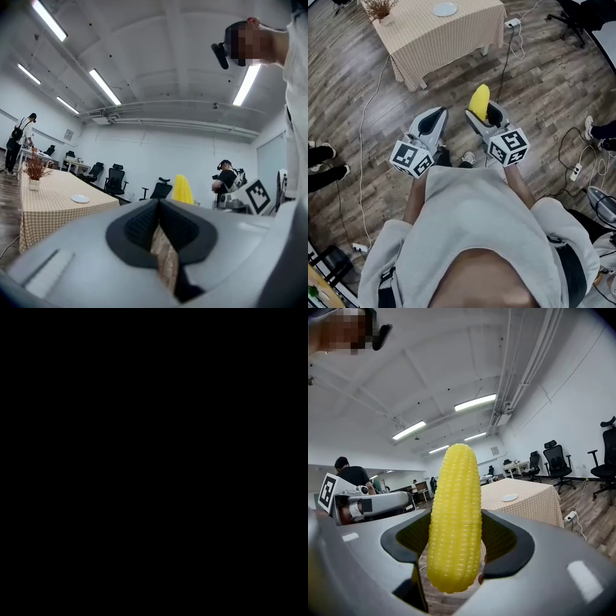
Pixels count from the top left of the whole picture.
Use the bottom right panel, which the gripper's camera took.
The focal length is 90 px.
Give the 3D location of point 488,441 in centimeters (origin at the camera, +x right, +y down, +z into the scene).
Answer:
(181.9, -136.3, 597.9)

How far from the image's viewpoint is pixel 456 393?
2581 millimetres

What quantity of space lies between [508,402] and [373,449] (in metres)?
5.16

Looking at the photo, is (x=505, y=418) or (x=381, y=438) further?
(x=505, y=418)

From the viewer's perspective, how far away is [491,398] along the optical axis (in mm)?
2170

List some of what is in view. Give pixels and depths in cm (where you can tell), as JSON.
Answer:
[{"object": "small white plate", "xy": [509, 497], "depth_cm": 74.5}, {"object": "yellow corn cob", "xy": [455, 516]}]

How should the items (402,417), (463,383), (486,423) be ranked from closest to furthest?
(463,383) → (402,417) → (486,423)

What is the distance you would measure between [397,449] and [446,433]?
261.5 centimetres

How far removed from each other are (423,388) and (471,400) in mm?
1399

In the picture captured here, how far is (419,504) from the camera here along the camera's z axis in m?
4.62

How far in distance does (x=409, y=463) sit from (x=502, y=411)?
5.06 meters

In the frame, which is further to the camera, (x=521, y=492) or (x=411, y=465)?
(x=411, y=465)

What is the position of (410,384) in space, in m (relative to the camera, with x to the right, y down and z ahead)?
(-1.321, -2.058, 1.746)

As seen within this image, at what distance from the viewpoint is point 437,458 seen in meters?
5.98

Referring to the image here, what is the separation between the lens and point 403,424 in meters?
2.98

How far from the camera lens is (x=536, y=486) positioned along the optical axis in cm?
70.8

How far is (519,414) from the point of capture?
10.204 feet

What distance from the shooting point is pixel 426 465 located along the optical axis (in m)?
6.00
